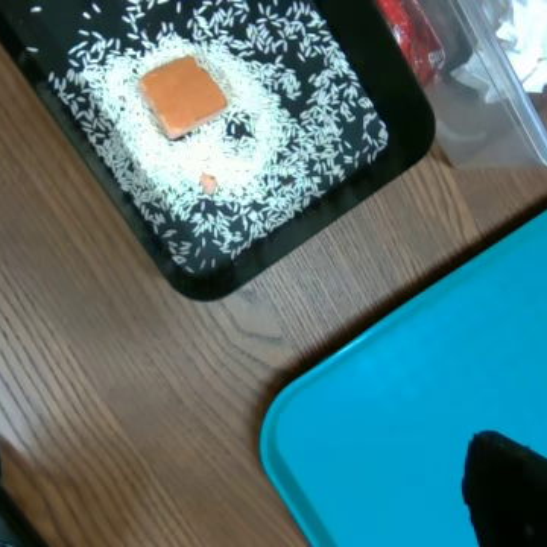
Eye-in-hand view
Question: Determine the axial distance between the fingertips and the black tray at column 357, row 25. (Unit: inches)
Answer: 10.4 inches forward.

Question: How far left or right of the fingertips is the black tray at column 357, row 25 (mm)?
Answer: 76 millimeters right or so.

